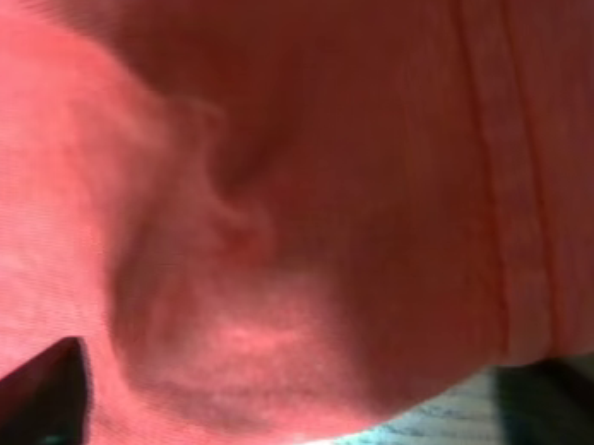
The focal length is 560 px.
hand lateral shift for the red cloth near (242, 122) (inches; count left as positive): +0.3
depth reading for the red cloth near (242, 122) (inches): 3.5
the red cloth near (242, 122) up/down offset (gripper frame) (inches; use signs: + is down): -1.7
